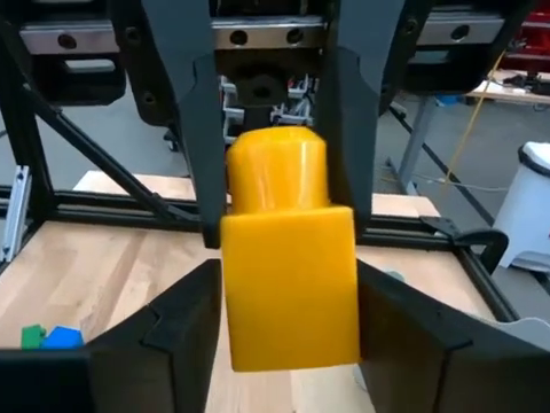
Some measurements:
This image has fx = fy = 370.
### In this image, which is closer: the spot at (126, 189) or the spot at (203, 162)?
spot at (203, 162)

### does the spot at (536, 277) sit closer to the lens than the spot at (199, 383) does
(yes/no)
No.

### For this image, determine the depth of the spot at (238, 359). Use inches. Just the number.
3.6

### I'd like to know the distance between the spot at (259, 303) and the spot at (203, 162). Use inches. Just the number.
1.5

### depth from camera for the spot at (527, 316)
Use inches. Just the number.
69.7

### Quick one: depth of the spot at (259, 303) in inches? Just the number.
3.5

